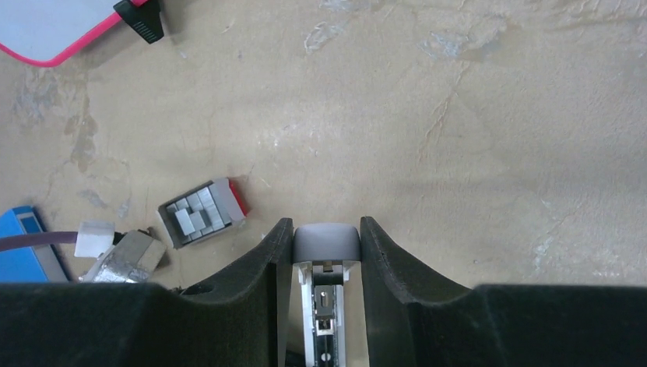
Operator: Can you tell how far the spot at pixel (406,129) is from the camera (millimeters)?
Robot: ~211 millimeters
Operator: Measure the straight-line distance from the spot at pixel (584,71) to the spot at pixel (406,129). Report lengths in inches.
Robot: ~3.8 inches
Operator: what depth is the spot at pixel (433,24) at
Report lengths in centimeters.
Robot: ~19.5 centimeters
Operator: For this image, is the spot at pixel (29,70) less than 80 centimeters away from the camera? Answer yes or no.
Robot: Yes
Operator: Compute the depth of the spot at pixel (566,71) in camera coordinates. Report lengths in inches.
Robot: ~6.9 inches
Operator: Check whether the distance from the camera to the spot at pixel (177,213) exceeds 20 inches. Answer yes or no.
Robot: No
